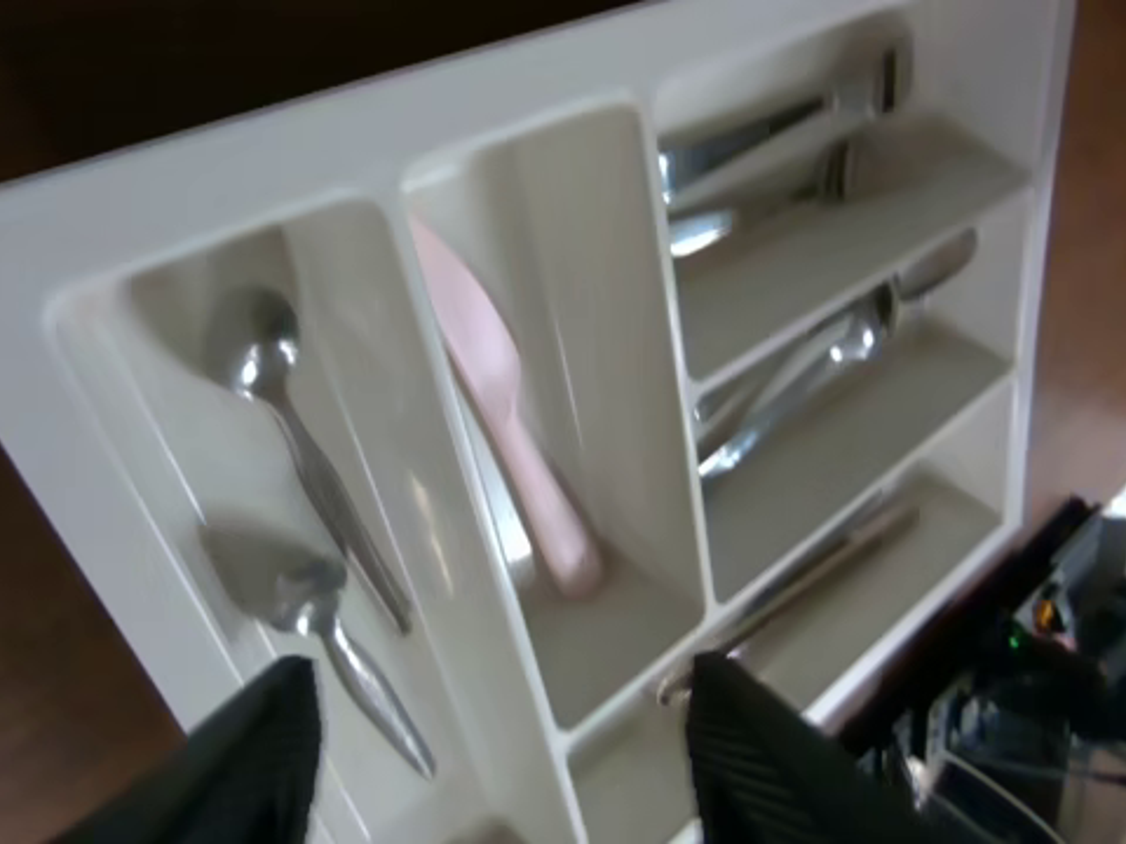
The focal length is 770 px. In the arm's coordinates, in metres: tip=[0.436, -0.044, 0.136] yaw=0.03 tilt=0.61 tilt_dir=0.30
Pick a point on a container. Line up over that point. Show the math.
Container: pixel (15, 352)
Where the gripper would land: (210, 410)
Error right in the image ≈ -0.044 m
Error up in the image ≈ 0.029 m
Image right, in the arm's axes = (cos(yaw), sin(yaw)) = (cos(0.03), sin(0.03)) = (1.000, 0.030)
Image up, in the arm's axes = (-sin(yaw), cos(yaw)) = (-0.030, 1.000)
Move = error right × image right + error up × image up = -0.044 × (1.000, 0.030) + 0.029 × (-0.030, 1.000) = (-0.045, 0.028) m
Goal = tip + move = (0.436, -0.044) + (-0.045, 0.028) = (0.391, -0.016) m
Length of the move = √((-0.045)² + 0.028²) = 0.053 m
Lined up before the move (within 0.02 m)? 0.053 ≥ 0.02, so no
